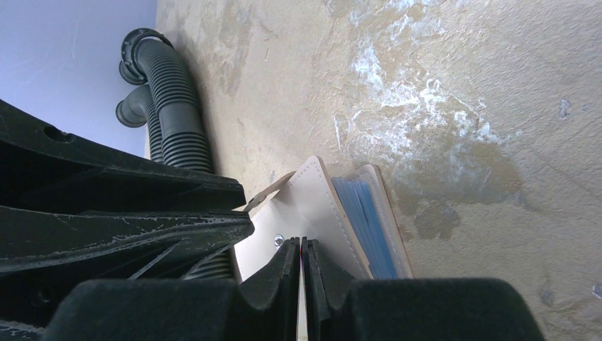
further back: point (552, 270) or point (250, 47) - point (250, 47)
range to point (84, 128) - 59 centimeters
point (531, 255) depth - 10 centimeters
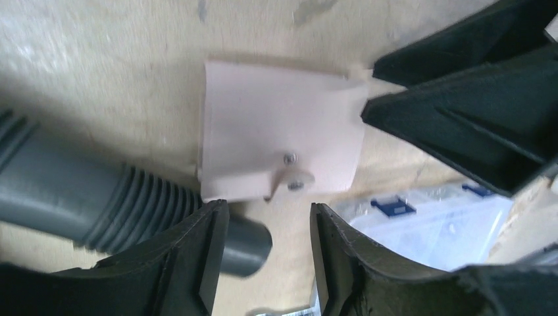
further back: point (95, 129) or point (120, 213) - point (95, 129)
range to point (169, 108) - 16 centimeters
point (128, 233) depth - 13 centimeters
